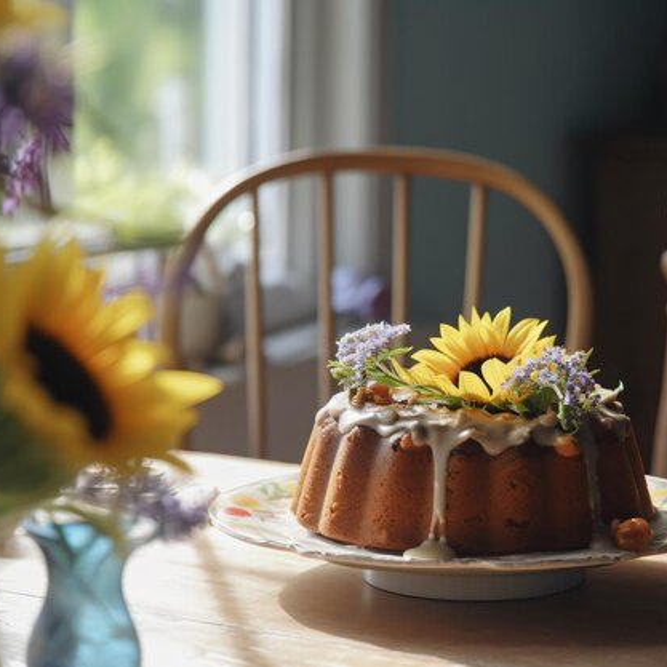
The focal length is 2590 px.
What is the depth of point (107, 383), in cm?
111.8
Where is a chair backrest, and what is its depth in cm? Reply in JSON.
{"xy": [402, 224], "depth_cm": 243.3}
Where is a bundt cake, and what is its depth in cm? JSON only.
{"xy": [471, 447], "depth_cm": 163.9}
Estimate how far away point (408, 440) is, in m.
1.654
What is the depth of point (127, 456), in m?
1.104
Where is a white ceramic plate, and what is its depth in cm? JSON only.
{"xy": [282, 531], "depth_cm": 171.4}
